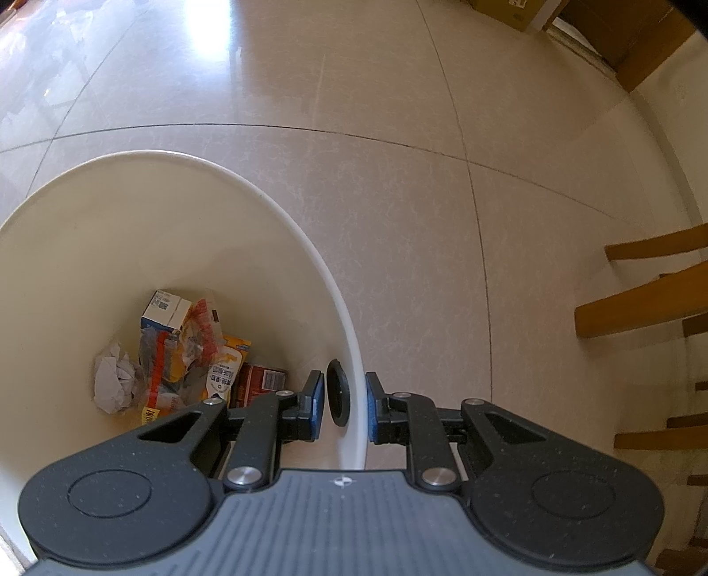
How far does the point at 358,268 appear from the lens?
40.7cm

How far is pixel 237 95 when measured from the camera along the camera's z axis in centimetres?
41.4

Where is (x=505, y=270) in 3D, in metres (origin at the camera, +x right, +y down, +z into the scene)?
(0.245, -0.053, 0.465)

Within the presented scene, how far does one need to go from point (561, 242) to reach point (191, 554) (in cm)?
66.7

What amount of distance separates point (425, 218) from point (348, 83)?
27.2 centimetres

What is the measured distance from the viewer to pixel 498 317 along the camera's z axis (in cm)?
44.4

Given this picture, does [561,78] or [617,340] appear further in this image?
[561,78]

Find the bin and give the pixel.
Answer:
(354, 354)

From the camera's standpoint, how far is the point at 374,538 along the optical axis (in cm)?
4.4

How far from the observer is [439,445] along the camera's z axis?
0.07 meters

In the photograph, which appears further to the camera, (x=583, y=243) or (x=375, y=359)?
(x=583, y=243)

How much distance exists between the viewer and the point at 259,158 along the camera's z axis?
399mm

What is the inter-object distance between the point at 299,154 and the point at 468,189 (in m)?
0.27

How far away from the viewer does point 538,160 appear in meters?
0.56

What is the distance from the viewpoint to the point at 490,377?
419 mm

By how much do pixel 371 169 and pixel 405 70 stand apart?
10.97 inches

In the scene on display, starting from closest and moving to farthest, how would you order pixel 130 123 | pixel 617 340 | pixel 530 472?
pixel 530 472
pixel 130 123
pixel 617 340

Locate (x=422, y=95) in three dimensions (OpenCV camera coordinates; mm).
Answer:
(143, -381, 508)
